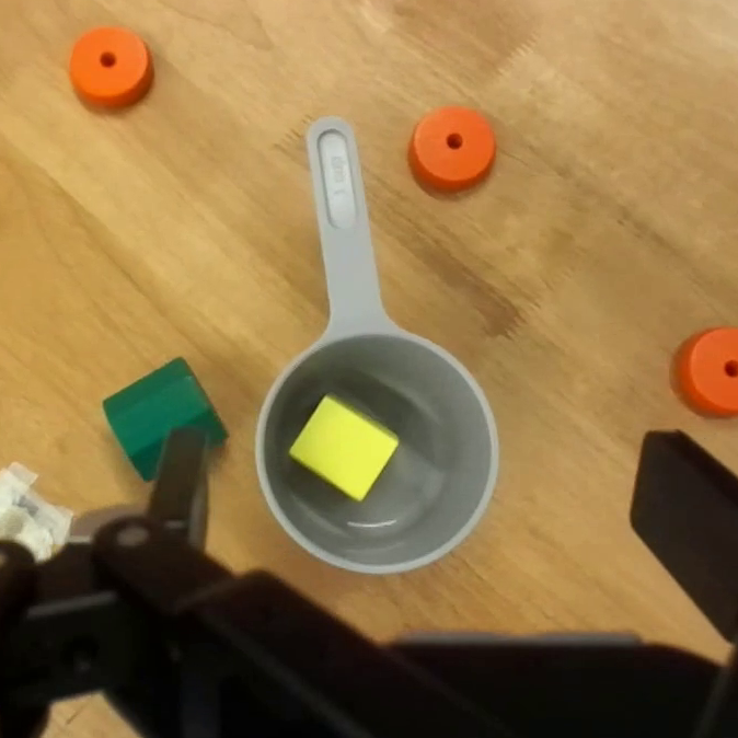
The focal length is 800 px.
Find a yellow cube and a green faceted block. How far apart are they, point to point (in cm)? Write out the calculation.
Yellow cube: pixel (343, 447), depth: about 30.8 cm
Green faceted block: pixel (160, 408), depth: about 30.8 cm
Difference across the image: about 7.2 cm
Depth difference = 30.8 - 30.8 = 0.0 cm
Distance = sqrt(difference across the image^2 + depth difference^2) = sqrt(7.2^2 + 0.0^2) = 7.2 cm
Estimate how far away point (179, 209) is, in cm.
35.8
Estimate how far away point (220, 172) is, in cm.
36.0
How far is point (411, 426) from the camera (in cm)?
33.9
